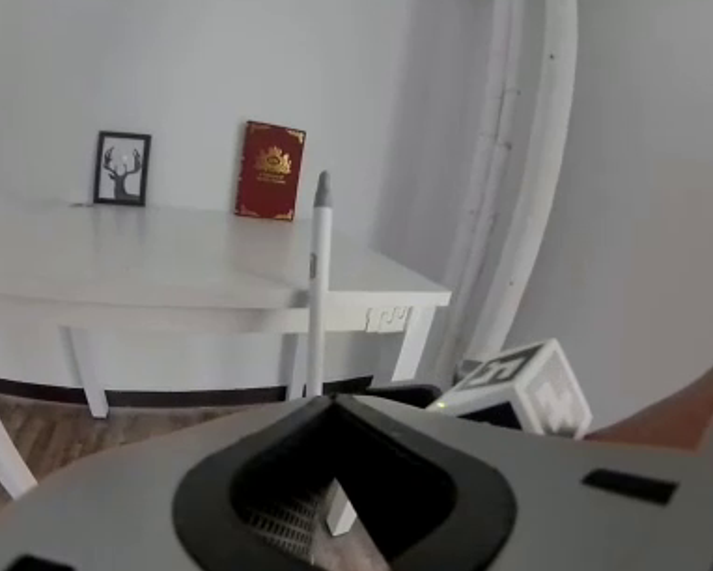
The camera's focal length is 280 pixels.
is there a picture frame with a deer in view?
yes, a black-framed one

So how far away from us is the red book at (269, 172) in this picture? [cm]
About 73.3 centimeters.

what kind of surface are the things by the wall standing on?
a white table

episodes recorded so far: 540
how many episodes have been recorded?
540 episodes

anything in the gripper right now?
looks like a white stick with a grey tip

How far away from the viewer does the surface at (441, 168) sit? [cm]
The camera is 103.9 centimeters from the surface at (441, 168).

